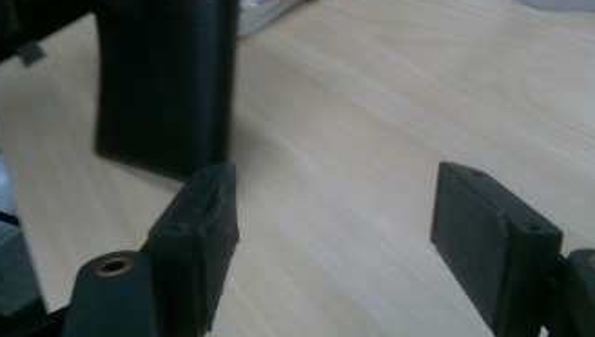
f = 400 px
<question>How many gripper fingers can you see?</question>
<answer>Two gripper fingers.</answer>
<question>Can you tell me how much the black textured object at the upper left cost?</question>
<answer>No, I can't tell its price.</answer>
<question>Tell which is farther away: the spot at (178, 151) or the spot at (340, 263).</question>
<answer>the spot at (178, 151)</answer>
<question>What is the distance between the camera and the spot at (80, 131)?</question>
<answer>27.5 cm</answer>
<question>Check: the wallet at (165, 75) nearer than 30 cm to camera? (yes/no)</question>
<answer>yes</answer>
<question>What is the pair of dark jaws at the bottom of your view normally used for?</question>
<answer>They are normally used for gripping and holding objects.</answer>
